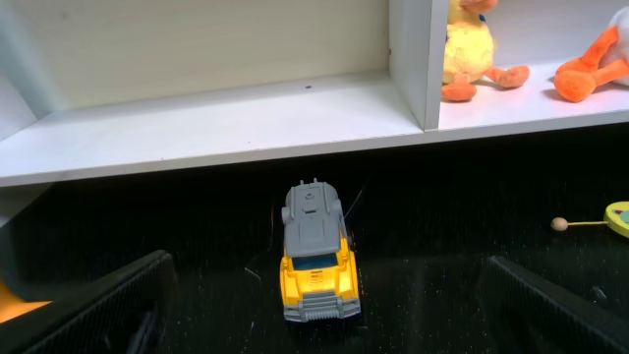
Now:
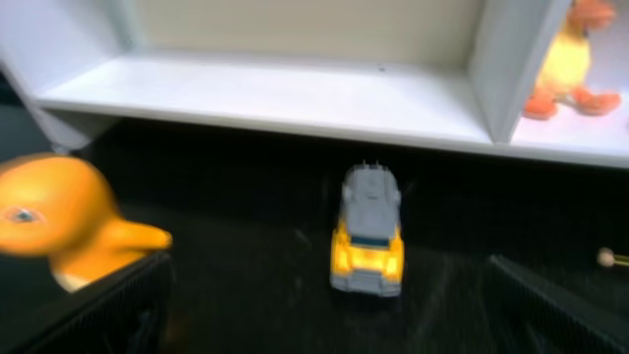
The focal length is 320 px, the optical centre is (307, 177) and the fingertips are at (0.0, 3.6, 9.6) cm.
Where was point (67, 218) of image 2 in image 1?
out of view
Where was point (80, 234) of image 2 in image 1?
out of view
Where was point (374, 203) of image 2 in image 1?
[313, 216]
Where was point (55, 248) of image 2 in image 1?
out of view
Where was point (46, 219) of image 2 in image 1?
out of view
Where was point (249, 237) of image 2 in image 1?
[192, 288]
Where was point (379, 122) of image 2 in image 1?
[308, 134]
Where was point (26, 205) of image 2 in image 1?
out of view
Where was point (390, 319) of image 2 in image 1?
[362, 342]
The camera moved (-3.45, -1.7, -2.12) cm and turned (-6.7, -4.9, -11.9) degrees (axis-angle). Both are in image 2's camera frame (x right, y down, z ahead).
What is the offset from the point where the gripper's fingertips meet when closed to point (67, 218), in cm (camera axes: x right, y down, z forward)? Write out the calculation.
In image 1: out of view, so can't triangulate
Depth: about 20.0 cm
Right of the camera: about -15.2 cm
Down from the camera: about 2.6 cm
From the fingertips = (right, down, depth) - fingertips = (-15.2, 2.6, 20.0) - (0.0, 3.6, 9.6) = (-15.2, -1.0, 10.4) cm
Would the fingertips close on that exact spot? no
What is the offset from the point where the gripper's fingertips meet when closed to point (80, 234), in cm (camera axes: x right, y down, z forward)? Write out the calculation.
In image 1: out of view, so can't triangulate
Depth: about 20.9 cm
Right of the camera: about -15.1 cm
Down from the camera: about 3.8 cm
From the fingertips = (right, down, depth) - fingertips = (-15.1, 3.8, 20.9) - (0.0, 3.6, 9.6) = (-15.1, 0.2, 11.3) cm
Would the fingertips close on that exact spot? no
